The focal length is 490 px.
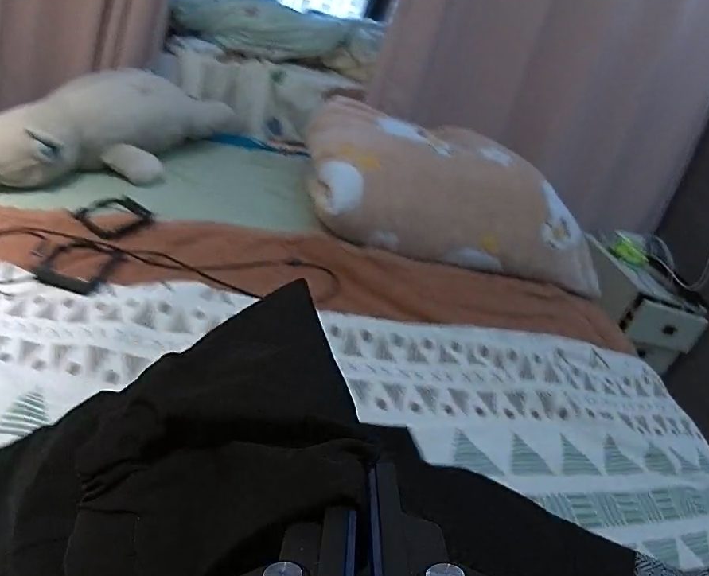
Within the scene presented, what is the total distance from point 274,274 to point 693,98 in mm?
1700

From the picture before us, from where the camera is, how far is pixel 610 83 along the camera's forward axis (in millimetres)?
1345

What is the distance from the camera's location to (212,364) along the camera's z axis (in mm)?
175

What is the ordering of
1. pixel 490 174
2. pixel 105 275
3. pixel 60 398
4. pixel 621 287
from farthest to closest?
pixel 621 287 > pixel 490 174 > pixel 105 275 > pixel 60 398

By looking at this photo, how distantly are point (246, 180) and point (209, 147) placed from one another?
0.696 ft

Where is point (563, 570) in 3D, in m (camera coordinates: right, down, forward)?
(0.211, 0.275, 0.396)

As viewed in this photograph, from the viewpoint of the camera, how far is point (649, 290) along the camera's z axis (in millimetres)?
1345

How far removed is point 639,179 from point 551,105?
498 mm

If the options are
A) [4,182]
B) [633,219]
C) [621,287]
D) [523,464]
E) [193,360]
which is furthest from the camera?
[633,219]

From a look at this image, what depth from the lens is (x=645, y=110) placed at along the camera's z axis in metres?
1.41

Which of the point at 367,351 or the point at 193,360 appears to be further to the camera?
the point at 367,351

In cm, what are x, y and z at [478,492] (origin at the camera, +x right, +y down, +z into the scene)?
(13.0, 20.9, 46.2)

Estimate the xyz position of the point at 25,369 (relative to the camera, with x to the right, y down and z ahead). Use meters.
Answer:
(-0.354, 0.076, 0.435)

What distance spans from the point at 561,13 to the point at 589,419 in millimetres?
1248

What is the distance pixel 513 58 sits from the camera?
129.7 centimetres

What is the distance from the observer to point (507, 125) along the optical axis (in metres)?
1.41

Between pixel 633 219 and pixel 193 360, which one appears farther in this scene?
pixel 633 219

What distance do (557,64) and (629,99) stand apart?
29.6cm

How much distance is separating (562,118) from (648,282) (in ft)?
1.94

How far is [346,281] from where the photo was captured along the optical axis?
76.3cm

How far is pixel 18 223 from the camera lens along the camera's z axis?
2.160 feet

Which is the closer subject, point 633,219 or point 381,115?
point 381,115

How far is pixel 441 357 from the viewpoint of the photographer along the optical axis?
66.0 cm
